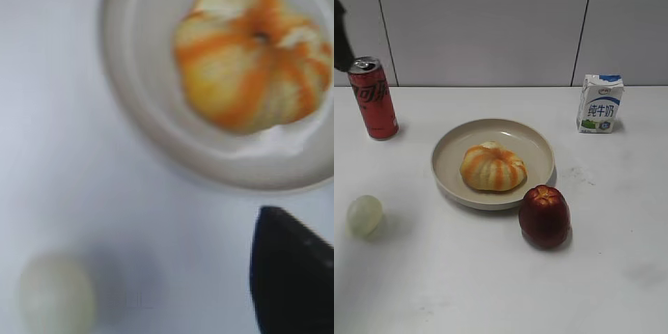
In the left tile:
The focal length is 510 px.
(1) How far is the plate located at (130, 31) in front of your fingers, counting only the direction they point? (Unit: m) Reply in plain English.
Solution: 0.244 m.
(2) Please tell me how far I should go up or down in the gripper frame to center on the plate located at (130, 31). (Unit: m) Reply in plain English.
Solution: Moving 0.001 m up aligns it.
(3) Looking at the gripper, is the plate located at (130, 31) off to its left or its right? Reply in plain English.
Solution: Right, I think.
